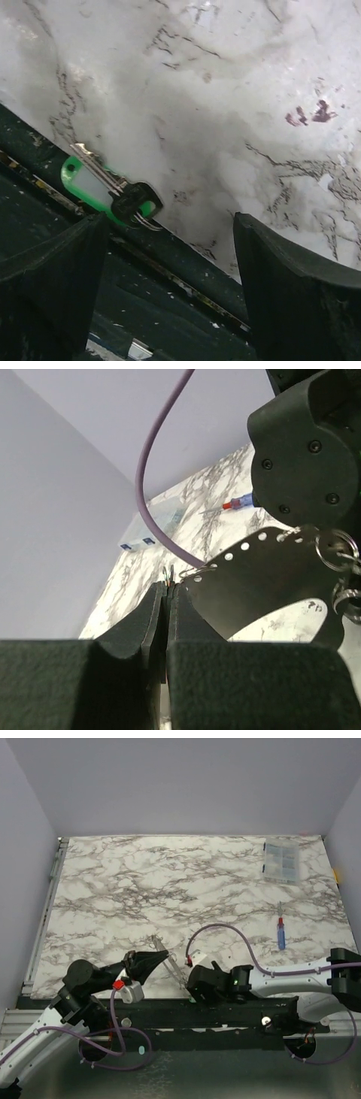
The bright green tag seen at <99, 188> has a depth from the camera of 147 mm.
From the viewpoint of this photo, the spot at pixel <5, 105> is 135 mm away.
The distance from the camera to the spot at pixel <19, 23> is 123 mm.
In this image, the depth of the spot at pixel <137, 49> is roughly 125 mm.
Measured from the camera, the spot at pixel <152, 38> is 123 mm away.
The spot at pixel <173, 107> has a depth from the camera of 134 mm.
